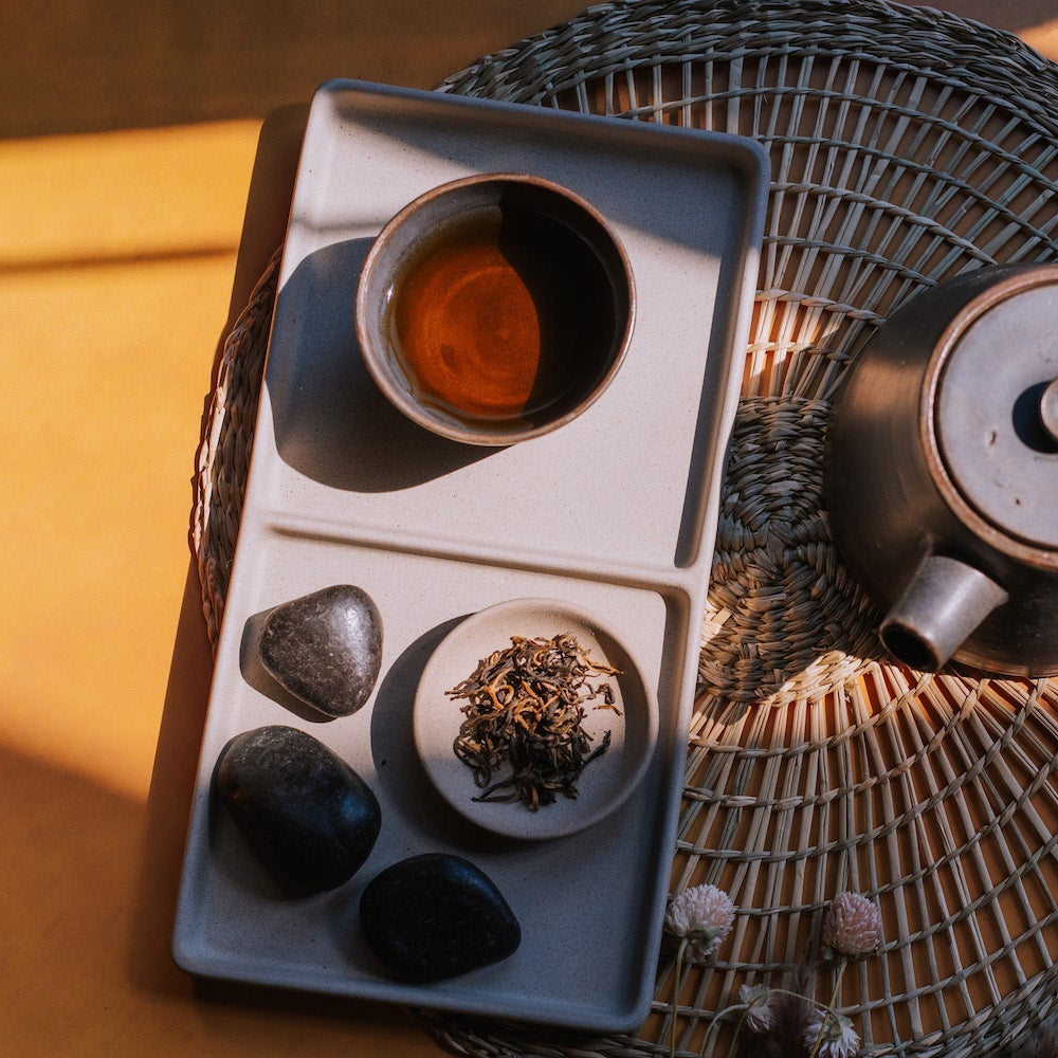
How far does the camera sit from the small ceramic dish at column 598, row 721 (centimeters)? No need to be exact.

52cm

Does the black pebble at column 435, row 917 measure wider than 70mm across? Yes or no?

no

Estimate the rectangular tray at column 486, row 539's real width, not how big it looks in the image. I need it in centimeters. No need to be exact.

15cm

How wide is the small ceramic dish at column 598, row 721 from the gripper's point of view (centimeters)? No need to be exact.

8cm

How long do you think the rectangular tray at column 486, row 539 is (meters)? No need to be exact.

0.30m

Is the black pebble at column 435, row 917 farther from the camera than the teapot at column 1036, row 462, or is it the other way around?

the black pebble

